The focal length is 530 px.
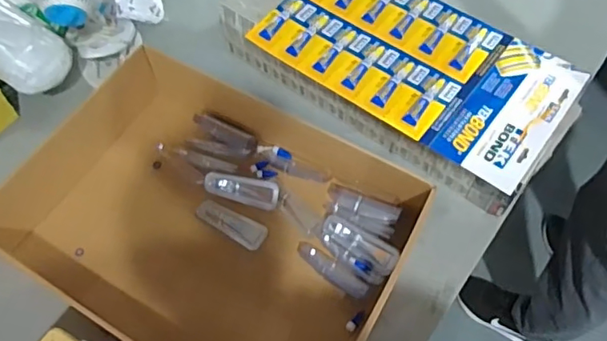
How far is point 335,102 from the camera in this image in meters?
0.805

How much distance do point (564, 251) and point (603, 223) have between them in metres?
0.198

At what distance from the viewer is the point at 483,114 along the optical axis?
685mm

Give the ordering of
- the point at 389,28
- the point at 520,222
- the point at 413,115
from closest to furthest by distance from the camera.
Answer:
1. the point at 413,115
2. the point at 389,28
3. the point at 520,222

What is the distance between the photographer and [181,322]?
0.691m

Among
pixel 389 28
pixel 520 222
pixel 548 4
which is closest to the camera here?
pixel 389 28

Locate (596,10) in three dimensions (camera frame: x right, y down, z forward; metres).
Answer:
(0.514, -0.280, 0.927)

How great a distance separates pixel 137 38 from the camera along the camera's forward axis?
895 mm

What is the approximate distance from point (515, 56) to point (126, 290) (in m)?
0.620

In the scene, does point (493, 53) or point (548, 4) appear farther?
point (548, 4)

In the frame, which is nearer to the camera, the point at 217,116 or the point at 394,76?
the point at 394,76

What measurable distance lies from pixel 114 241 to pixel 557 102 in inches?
24.64

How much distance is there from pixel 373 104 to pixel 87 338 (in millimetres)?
475

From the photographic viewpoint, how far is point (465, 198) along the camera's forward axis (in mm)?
742

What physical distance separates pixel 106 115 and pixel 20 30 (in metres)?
0.171

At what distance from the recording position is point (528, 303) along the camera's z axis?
126.1 centimetres

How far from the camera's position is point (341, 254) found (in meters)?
0.711

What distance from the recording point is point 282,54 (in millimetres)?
744

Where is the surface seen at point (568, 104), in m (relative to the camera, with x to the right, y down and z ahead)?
(0.344, -0.086, 0.685)

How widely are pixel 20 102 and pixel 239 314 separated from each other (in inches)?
19.22

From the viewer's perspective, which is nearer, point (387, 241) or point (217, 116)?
point (387, 241)

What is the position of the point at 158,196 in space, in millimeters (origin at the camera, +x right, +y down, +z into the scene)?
(-211, 38, 767)

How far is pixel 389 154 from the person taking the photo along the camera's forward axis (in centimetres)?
79.1
